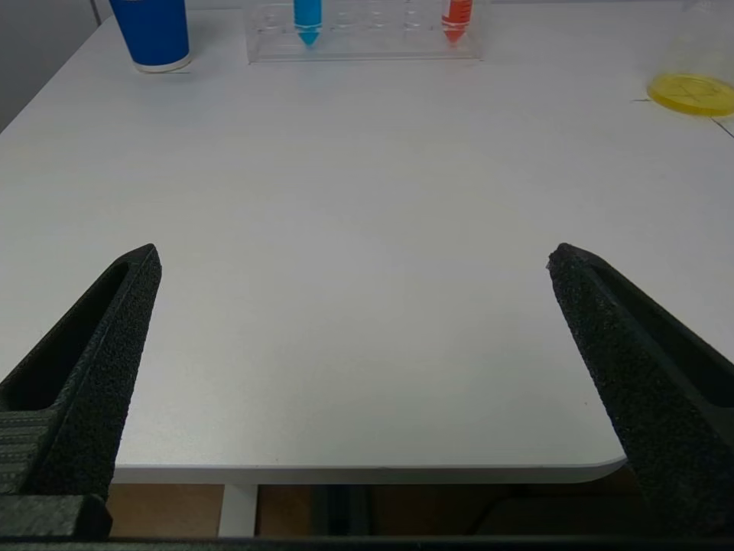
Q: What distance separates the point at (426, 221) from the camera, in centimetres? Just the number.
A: 35.9
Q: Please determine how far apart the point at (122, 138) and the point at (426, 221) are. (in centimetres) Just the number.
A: 27.7
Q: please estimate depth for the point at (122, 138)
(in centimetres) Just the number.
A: 41.6
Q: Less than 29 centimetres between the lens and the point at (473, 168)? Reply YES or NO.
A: NO
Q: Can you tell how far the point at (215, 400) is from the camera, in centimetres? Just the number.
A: 25.3
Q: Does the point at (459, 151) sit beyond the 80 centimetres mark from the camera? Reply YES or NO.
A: NO
